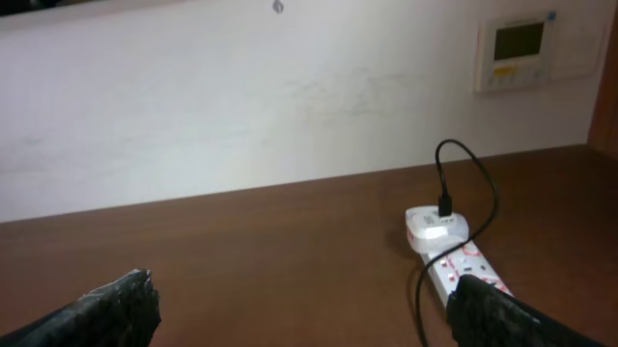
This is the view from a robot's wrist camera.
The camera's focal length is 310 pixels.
Question: Tell me the gap between the fingertips and the white adapter at (x=436, y=232). Reply in plain English.
Answer: Estimated at 322 millimetres.

